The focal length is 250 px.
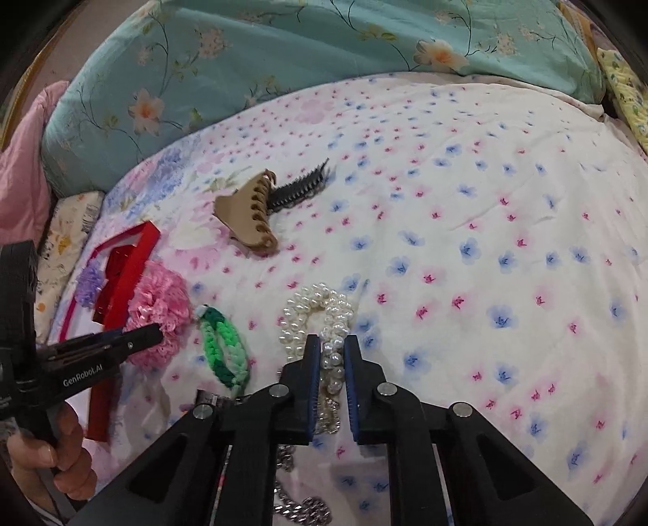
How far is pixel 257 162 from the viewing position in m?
0.319

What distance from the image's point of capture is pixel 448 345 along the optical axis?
0.372 feet

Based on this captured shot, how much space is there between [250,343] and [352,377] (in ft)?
0.335

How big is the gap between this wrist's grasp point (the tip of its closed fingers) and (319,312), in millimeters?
28

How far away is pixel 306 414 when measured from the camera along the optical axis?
71 mm

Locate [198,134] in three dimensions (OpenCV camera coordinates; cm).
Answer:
(-24.4, -26.6, 36.1)

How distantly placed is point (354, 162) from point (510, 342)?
21.9 cm

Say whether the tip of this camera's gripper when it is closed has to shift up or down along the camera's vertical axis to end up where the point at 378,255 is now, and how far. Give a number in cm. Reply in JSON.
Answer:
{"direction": "up", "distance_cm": 5.1}

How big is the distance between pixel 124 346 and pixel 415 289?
0.686 feet

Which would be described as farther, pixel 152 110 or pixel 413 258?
pixel 152 110

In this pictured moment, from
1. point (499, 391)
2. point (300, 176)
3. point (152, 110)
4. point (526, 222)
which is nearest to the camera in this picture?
point (499, 391)

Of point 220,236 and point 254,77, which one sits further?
point 254,77

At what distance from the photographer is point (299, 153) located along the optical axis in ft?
0.980

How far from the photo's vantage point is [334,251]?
0.184 m

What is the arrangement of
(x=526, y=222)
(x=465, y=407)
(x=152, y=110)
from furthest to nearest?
(x=152, y=110) → (x=526, y=222) → (x=465, y=407)

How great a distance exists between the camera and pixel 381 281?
14.8 cm

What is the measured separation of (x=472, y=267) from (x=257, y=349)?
0.150m

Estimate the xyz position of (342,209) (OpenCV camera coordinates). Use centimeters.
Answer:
(1.1, -5.8, 20.8)

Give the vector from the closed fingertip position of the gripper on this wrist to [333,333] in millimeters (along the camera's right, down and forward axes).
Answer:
(1, -6, 5)

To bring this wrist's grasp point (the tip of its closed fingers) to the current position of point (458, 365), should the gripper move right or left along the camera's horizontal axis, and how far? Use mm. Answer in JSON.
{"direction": "right", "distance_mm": 63}

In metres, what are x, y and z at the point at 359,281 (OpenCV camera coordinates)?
(0.019, 0.003, 0.156)

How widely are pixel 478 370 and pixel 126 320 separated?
331 millimetres

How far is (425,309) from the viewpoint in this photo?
13.0 centimetres

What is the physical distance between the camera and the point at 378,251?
0.165 meters

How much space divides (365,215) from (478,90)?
0.350m

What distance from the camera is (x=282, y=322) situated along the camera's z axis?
15.7 cm

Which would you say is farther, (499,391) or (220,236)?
(220,236)
